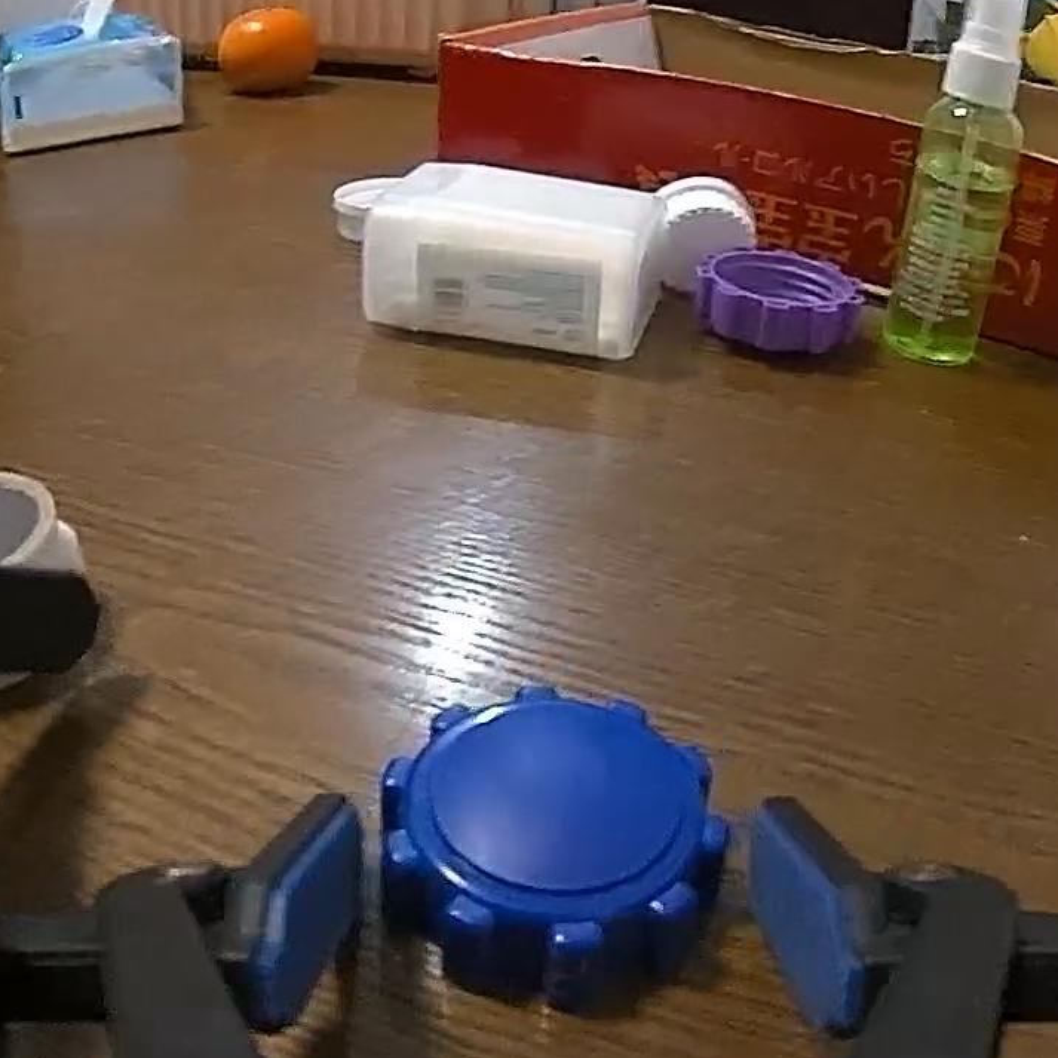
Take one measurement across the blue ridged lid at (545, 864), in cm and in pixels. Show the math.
Actual span ≈ 4.7 cm
Edges: (520, 1002), (576, 697)
Apparent span = √((576 - 520)² + (1002 - 697)²) = 310 px
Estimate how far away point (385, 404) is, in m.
0.300
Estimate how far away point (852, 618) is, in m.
0.234
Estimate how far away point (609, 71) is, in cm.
38.3
